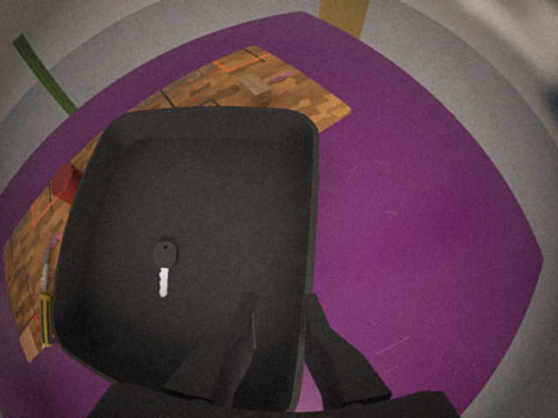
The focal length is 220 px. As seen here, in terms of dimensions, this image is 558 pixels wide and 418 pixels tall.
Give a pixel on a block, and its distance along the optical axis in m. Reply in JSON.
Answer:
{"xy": [255, 88], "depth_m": 0.243}

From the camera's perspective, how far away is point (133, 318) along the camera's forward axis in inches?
6.42

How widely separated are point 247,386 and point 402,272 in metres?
0.178

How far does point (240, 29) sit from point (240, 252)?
17.24 inches

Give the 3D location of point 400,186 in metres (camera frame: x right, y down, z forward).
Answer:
(0.135, -0.025, 0.219)

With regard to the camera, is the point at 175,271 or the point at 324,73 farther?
the point at 324,73

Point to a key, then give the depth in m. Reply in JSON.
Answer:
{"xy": [165, 262], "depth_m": 0.181}

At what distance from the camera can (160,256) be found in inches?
7.18

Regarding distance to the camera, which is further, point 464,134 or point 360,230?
point 464,134

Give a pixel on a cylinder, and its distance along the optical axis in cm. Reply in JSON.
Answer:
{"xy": [66, 183], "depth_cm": 17.8}

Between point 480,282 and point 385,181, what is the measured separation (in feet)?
0.591

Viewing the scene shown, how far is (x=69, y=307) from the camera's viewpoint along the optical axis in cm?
13.8

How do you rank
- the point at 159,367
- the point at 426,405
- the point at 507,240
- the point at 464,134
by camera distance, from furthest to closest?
the point at 464,134
the point at 507,240
the point at 159,367
the point at 426,405

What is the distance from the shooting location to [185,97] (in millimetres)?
263

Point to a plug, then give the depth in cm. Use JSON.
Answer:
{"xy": [46, 261], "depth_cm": 16.9}

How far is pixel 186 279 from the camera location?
0.588 ft

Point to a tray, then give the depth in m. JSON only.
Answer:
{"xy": [218, 232], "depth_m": 0.195}

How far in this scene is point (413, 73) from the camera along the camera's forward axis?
51.39 inches

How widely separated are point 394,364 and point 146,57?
7.549 ft

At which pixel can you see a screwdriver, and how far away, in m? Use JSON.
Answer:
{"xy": [49, 304], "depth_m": 0.150}

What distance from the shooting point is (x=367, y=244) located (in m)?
0.197

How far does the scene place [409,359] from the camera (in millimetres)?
155

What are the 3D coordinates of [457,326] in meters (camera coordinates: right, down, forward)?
(0.196, 0.130, 0.163)
